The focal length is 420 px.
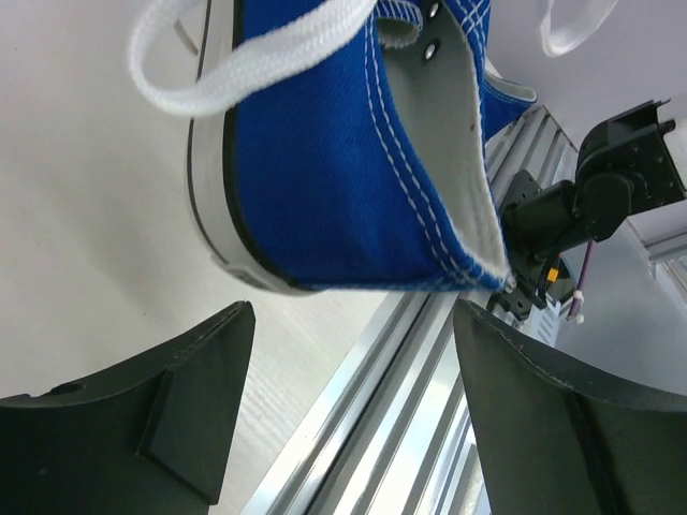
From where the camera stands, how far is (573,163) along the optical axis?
606 mm

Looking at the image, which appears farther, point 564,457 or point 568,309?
point 568,309

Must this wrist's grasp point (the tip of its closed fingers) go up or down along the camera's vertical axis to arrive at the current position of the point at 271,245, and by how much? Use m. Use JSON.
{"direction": "up", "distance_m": 0.022}

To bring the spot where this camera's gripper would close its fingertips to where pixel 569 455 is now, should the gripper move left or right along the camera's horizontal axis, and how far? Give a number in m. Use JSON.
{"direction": "right", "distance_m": 0.035}

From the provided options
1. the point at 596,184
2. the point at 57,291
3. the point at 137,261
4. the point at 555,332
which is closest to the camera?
the point at 57,291

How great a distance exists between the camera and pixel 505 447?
0.10 meters

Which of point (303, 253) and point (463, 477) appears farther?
point (463, 477)

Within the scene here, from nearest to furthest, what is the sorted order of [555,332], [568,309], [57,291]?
[57,291] < [555,332] < [568,309]

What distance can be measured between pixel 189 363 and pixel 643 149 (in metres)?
0.34

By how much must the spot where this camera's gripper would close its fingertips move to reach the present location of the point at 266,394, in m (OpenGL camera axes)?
(-0.043, -0.051, -0.066)

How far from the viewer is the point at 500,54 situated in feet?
2.02

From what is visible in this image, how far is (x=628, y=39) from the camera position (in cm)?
53.6

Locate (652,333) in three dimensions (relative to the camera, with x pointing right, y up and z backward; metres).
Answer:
(0.408, -0.101, -0.558)

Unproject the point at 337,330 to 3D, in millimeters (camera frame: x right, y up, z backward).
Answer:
(-7, -45, -257)

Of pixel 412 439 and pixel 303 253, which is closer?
pixel 303 253

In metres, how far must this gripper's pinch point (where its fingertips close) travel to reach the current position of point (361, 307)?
0.13

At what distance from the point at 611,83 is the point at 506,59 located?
5.77 inches

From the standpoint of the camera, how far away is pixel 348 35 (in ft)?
0.27

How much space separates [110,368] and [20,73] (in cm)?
19.0

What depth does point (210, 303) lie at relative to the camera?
215 millimetres

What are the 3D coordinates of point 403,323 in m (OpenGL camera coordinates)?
(0.038, -0.046, -0.295)

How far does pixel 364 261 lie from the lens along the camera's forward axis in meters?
0.09

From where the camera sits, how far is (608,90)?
1.907ft

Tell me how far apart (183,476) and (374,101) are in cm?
8.9

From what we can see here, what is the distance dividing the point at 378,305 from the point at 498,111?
0.739 ft

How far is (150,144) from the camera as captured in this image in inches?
8.91
